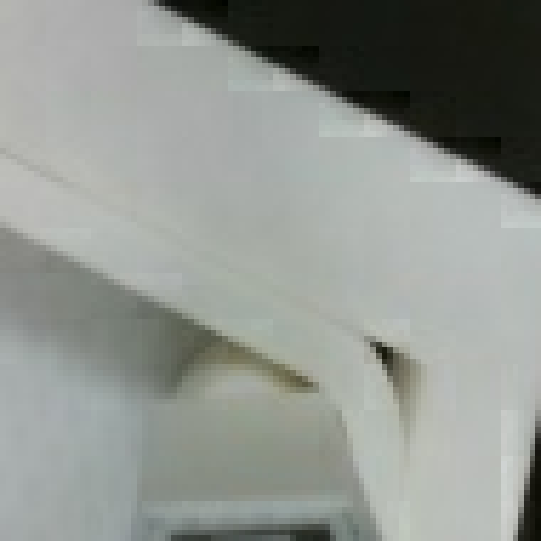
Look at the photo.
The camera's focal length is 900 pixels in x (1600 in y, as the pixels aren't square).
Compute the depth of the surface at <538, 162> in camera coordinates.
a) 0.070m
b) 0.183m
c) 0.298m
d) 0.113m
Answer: b) 0.183m
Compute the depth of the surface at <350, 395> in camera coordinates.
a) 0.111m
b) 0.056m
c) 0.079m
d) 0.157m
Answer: d) 0.157m
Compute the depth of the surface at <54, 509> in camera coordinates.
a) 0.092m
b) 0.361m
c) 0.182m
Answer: c) 0.182m
